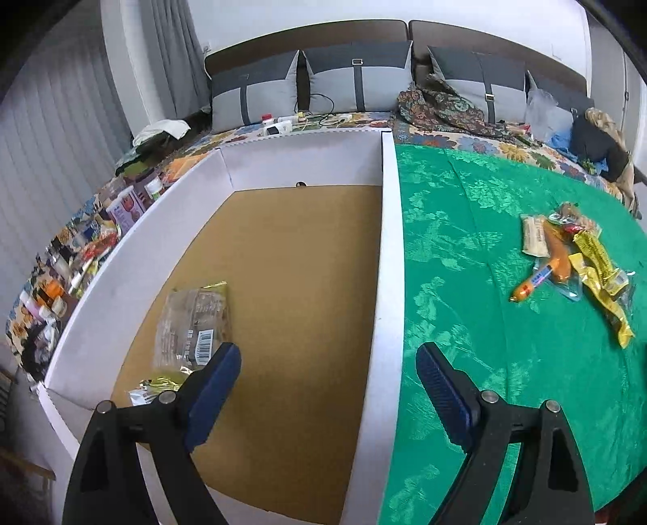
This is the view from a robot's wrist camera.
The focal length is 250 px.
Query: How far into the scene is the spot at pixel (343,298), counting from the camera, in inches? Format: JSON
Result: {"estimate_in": 10.2}
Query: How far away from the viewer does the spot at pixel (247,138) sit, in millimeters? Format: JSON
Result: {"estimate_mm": 974}
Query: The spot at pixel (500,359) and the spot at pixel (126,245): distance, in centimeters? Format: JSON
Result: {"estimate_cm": 42.5}
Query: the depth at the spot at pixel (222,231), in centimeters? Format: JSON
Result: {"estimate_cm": 36.6}
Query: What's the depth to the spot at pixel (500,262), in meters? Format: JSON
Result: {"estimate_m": 0.257}
